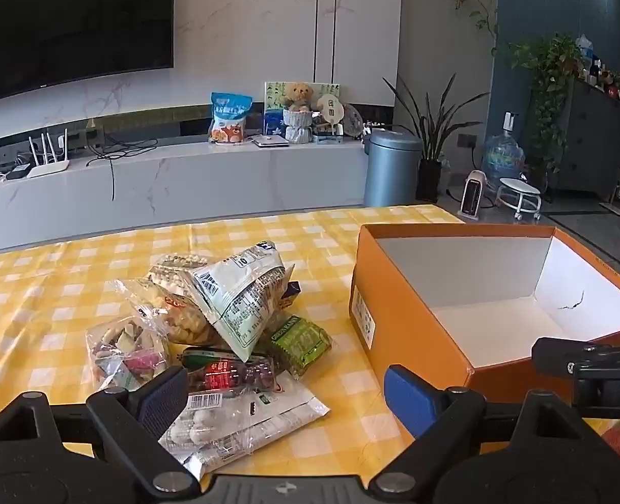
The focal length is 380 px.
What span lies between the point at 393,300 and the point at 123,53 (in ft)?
5.42

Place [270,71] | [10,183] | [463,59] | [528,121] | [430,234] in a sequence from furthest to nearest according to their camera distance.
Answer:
1. [528,121]
2. [463,59]
3. [270,71]
4. [10,183]
5. [430,234]

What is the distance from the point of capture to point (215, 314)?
0.32 meters

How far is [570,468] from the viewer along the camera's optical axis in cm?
5.2

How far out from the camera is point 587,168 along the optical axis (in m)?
2.46

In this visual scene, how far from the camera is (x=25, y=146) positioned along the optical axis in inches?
55.77

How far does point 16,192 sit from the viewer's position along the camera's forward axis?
129.3 centimetres

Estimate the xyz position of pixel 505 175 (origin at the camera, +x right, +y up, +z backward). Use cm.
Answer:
(126.8, 51.2, -219.8)

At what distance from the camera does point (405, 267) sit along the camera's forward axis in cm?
41.8

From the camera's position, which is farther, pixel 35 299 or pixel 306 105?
pixel 306 105

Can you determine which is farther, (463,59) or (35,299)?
(463,59)

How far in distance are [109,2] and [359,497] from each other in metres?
1.85

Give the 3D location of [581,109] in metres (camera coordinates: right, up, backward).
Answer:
(2.028, 1.097, -2.151)

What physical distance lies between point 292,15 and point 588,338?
6.068 feet

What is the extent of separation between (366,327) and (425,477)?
32.1 cm

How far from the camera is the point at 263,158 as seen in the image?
5.489 feet

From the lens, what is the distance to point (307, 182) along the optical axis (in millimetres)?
1798

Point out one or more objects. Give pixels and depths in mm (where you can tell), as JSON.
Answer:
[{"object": "bin", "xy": [390, 167], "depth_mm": 1697}, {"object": "flat clear packet", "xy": [242, 422]}, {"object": "TV cabinet", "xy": [161, 179], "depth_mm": 1546}, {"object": "large white-green bag", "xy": [240, 292], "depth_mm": 315}, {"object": "yellow checked tablecloth", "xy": [3, 308], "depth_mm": 396}, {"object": "green packet", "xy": [302, 343], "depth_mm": 345}]
